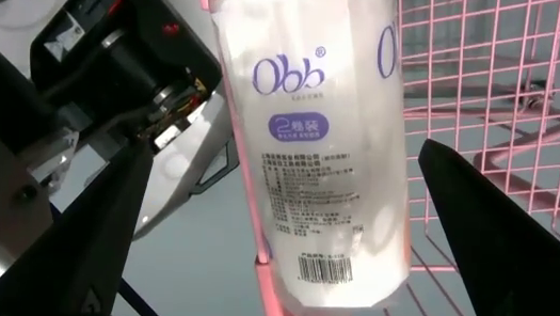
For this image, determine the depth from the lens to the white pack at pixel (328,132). 14.5 centimeters
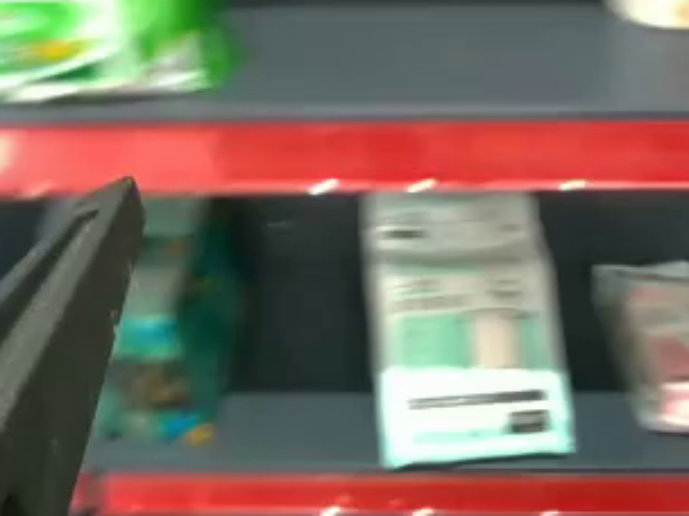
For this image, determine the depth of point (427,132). 42.1 centimeters
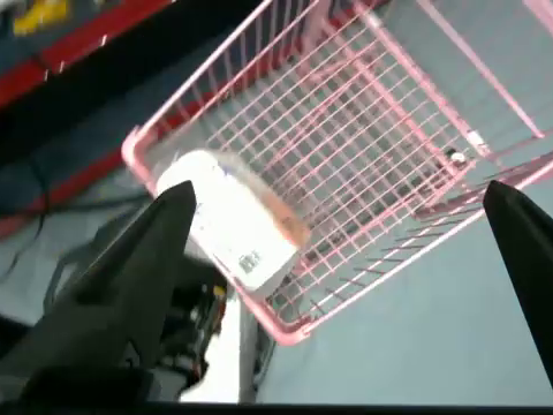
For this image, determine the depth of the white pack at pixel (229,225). 39.8 centimeters
